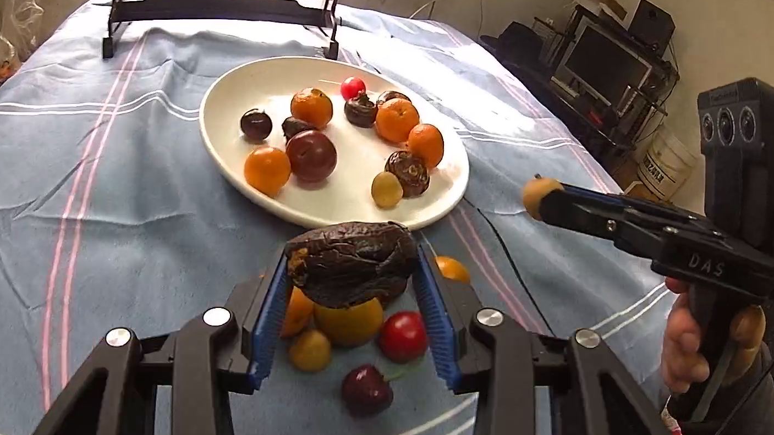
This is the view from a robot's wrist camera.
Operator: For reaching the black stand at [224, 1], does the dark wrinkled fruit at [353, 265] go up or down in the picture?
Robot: up
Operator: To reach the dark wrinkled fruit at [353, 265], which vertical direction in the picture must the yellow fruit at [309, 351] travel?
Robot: up
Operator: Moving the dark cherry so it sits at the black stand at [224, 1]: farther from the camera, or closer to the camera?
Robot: farther
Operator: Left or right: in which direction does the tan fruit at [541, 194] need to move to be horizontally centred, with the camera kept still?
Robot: left
